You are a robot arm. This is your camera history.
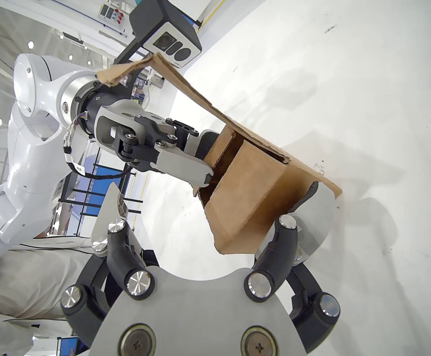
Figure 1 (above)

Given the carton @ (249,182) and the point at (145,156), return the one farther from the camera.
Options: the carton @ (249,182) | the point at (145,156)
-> the point at (145,156)
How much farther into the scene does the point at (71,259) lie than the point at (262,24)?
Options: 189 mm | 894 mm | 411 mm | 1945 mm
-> 411 mm
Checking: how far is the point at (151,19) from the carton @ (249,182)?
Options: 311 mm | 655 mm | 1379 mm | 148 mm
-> 148 mm
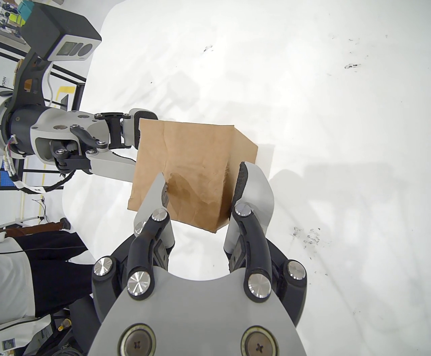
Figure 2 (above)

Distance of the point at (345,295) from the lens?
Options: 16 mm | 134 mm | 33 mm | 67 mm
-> 134 mm
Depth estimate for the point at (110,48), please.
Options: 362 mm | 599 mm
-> 362 mm
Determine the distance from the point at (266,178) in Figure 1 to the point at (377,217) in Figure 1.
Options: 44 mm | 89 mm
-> 89 mm
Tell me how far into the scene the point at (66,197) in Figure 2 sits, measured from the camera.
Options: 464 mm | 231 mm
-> 464 mm
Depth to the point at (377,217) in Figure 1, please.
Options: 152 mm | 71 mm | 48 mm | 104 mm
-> 104 mm
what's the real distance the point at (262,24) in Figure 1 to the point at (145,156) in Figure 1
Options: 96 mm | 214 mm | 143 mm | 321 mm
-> 321 mm
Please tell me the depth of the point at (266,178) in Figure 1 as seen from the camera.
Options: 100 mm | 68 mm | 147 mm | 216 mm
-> 100 mm
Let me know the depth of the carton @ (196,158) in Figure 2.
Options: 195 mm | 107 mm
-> 107 mm
